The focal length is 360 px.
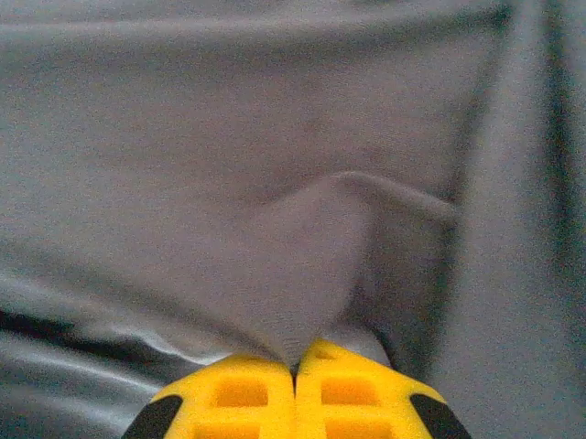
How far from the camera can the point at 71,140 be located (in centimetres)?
15.1

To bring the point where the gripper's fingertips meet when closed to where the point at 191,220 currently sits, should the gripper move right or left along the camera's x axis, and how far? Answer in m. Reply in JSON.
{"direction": "left", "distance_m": 0.039}

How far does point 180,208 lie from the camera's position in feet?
0.465

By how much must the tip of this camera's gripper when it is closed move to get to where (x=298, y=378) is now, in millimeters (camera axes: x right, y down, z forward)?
(0, -5, -24)

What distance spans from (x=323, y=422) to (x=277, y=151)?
10.7 centimetres

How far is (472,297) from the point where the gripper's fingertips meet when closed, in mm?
76

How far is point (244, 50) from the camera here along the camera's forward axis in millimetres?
143

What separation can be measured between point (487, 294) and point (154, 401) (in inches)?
4.64

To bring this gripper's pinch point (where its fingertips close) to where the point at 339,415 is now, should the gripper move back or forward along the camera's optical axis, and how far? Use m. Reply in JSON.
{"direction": "back", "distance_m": 0.035}

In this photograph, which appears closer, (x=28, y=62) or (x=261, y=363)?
(x=261, y=363)

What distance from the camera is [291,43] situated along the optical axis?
141 mm

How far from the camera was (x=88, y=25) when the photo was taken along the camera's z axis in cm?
15.2

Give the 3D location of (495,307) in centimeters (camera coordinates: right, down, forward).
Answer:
(7.6, 3.2, 13.0)

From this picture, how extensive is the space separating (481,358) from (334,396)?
0.082 meters

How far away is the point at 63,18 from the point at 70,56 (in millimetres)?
19

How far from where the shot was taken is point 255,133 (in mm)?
145

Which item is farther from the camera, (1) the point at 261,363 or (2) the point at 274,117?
(2) the point at 274,117

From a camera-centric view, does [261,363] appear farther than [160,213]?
No

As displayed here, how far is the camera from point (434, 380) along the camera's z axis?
12.7 centimetres

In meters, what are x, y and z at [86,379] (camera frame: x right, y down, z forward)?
(-0.081, 0.063, 0.142)

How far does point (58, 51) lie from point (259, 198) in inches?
4.23

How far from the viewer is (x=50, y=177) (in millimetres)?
149

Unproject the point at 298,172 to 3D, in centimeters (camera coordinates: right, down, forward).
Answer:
(0.4, -2.0, 14.5)

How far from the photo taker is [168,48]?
0.480 ft

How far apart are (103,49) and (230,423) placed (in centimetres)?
15.5
